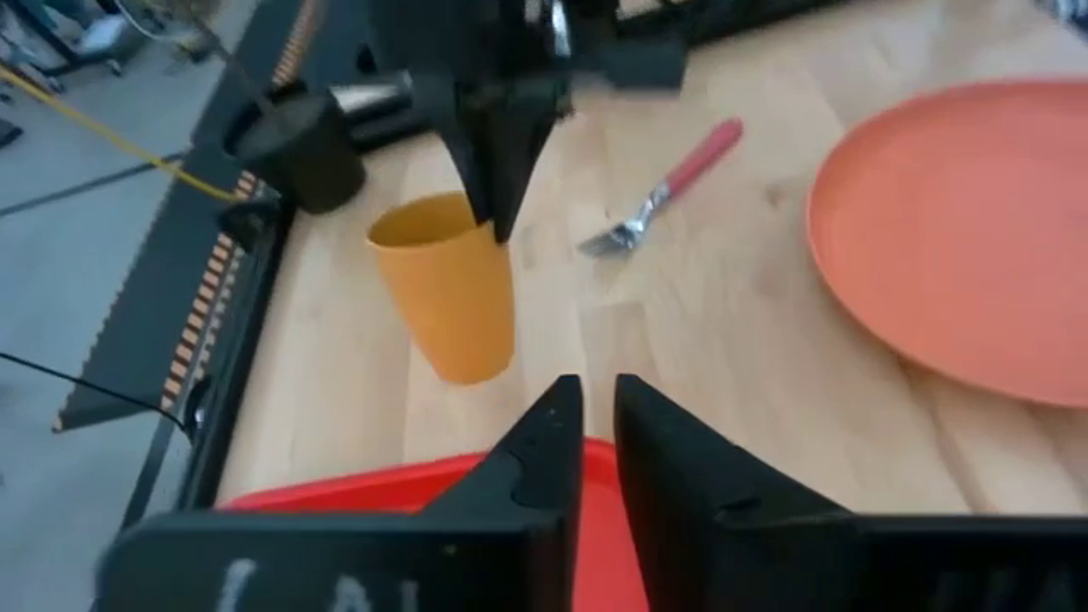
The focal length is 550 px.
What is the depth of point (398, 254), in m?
0.273
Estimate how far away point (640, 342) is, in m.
0.385
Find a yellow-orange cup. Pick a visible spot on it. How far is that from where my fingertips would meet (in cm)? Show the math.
Where the fingertips would meet: pixel (599, 407), depth ≈ 11.0 cm
Yellow-orange cup: pixel (446, 291), depth ≈ 28.6 cm
Ahead = object depth - fingertip depth = 28.6 - 11.0 = 17.6 cm
Right of the fingertips ≈ -6.3 cm
Down from the fingertips ≈ -2.9 cm
Total distance = √(ahead² + right² + down²) = √(17.6² + (-6.3)² + (-2.9)²) = 18.9 cm
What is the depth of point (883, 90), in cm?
44.6
